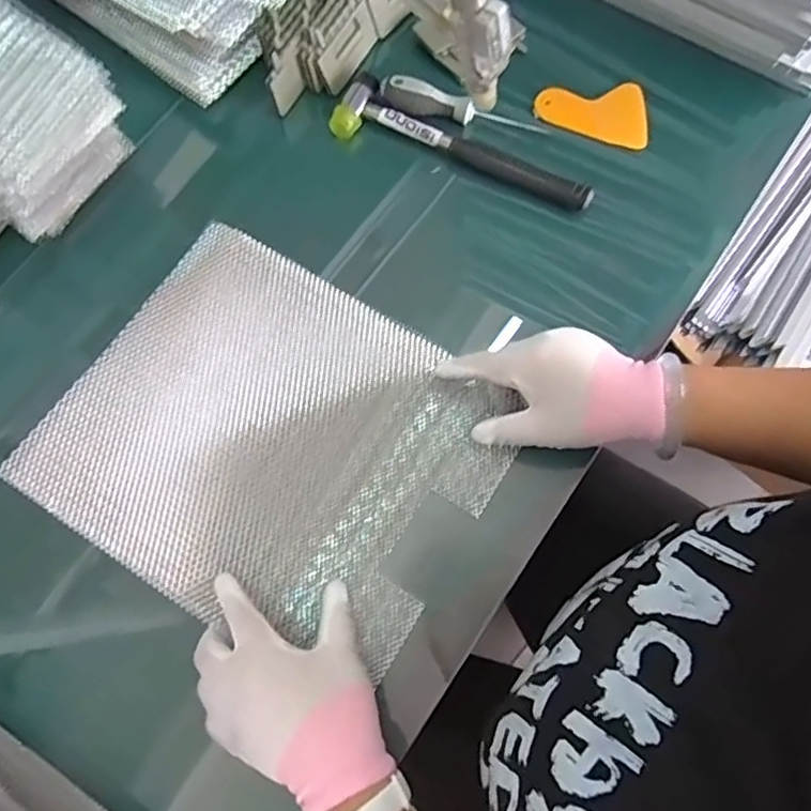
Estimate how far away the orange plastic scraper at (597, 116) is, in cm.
59.5
